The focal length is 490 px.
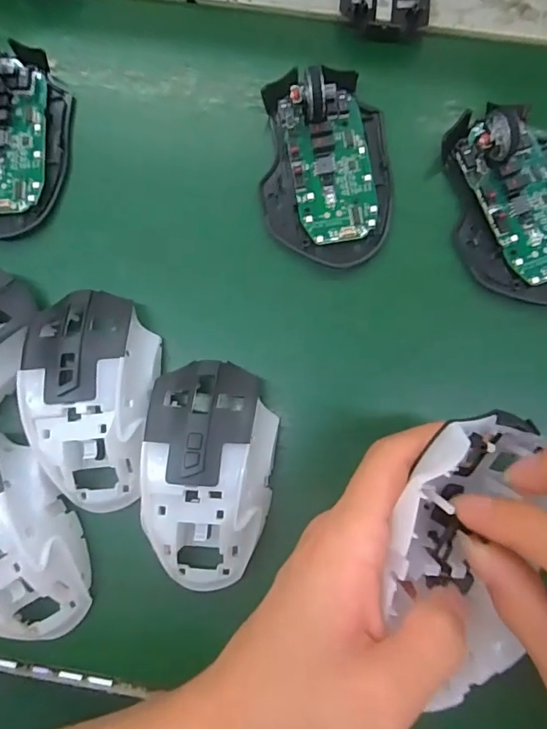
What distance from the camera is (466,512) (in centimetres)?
17.4

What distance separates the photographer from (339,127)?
0.282 m

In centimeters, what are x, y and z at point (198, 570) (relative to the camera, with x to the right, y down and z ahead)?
(-3.9, 10.7, 25.3)

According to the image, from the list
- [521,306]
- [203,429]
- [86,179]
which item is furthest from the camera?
[86,179]

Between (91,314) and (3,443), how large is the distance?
3.18 inches

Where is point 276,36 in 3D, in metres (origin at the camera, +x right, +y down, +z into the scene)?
(0.003, -0.204, 0.306)

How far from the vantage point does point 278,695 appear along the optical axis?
157 millimetres

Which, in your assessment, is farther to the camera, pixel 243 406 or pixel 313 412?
pixel 313 412

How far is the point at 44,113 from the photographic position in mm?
300

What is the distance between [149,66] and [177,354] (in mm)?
181

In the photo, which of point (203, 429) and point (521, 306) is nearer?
point (203, 429)

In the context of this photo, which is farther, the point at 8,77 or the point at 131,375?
the point at 8,77

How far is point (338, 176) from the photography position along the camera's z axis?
27.8cm

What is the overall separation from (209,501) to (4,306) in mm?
153

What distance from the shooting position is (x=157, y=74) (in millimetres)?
305

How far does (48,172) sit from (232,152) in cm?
10.9

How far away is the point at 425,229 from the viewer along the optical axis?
27.7cm

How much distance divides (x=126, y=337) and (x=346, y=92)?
0.190m

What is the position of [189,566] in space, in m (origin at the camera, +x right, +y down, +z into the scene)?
(-0.044, 0.105, 0.255)

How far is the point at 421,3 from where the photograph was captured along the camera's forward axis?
29.5 cm

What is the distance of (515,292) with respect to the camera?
0.267 metres

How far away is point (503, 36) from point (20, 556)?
0.396 metres

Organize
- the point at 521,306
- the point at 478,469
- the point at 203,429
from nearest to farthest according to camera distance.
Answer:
the point at 478,469, the point at 203,429, the point at 521,306
